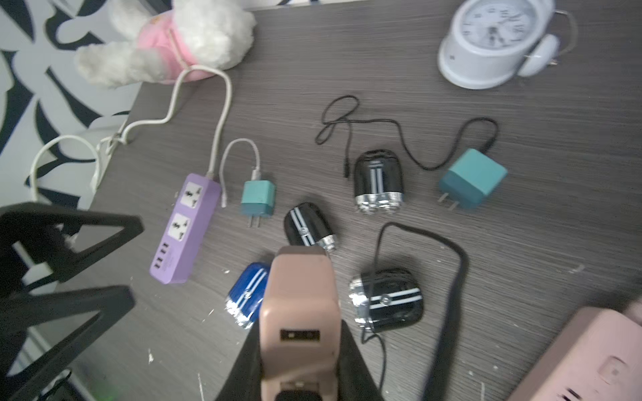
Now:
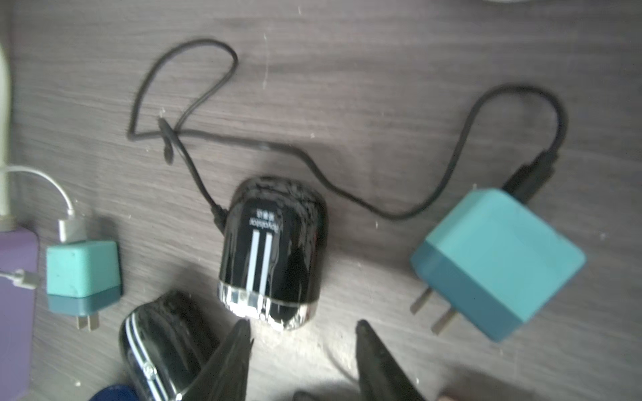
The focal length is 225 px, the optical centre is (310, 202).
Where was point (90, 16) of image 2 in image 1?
[281, 86]
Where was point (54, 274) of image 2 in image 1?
[248, 193]
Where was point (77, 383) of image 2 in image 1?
[227, 271]
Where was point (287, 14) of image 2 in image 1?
[381, 90]
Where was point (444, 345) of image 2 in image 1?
[455, 227]
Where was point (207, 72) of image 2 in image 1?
[340, 110]
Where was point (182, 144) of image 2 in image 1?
[322, 140]
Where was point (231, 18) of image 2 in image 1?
[354, 90]
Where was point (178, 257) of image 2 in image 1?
[311, 193]
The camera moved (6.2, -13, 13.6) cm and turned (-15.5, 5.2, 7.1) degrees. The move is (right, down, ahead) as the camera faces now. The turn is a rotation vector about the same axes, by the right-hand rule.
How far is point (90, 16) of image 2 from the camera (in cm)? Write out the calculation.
In image 1: (281, 86)
Lens distortion: small, but non-square pixels can throw off triangulation
Depth ≈ 17.5 cm
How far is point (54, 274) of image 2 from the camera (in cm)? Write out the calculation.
In image 1: (248, 193)
Lens distortion: small
Without the rotation = (248, 193) rotated by (15.5, -5.2, -7.1) degrees = (217, 139)
Parallax in x = 217 - 54 = 163 px
Pixels from centre = 217 - 310 = -93 px
Depth = (focal length * move right - pixels from centre * move ahead) / parallax = (225 * 6.2 - (-93) * 13.6) / 163 = (1395 - (-1264.8)) / 163 = 2659.8 / 163 = 16.3 cm
